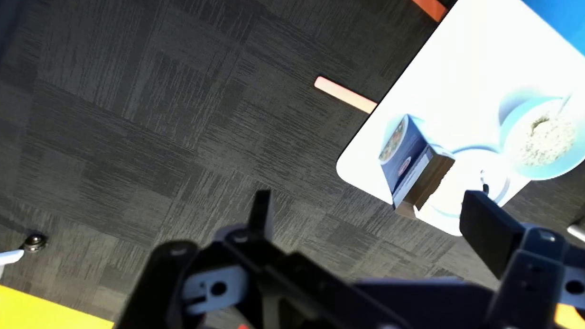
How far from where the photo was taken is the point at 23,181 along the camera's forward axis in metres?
1.47

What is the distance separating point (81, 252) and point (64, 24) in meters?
1.03

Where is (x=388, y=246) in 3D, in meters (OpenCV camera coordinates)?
(0.441, 0.377, 1.593)

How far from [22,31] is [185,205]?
2.714ft

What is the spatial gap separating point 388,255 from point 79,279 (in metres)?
1.51

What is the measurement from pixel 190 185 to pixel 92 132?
41.6cm

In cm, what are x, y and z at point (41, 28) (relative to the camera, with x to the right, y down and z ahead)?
(-83.0, -45.0, 117.0)

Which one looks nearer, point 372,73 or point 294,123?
point 372,73

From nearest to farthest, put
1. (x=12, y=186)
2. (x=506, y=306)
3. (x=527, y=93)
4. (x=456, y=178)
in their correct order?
(x=506, y=306), (x=527, y=93), (x=456, y=178), (x=12, y=186)

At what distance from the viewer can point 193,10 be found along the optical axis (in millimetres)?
1136

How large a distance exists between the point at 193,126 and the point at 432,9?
3.028 feet

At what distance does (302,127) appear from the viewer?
1.31m

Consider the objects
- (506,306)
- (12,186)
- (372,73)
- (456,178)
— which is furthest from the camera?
(12,186)

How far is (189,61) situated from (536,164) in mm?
1058

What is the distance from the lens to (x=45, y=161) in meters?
1.42

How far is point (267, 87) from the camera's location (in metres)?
1.24

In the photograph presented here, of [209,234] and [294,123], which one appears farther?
[209,234]

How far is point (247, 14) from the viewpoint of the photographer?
1.14 m

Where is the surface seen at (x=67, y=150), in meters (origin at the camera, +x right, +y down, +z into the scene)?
(-0.887, -0.057, 1.395)

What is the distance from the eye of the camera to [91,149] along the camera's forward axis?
4.558 feet

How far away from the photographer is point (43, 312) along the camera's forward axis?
73.22 inches

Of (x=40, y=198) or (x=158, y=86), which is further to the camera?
(x=40, y=198)

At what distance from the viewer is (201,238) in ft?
5.23
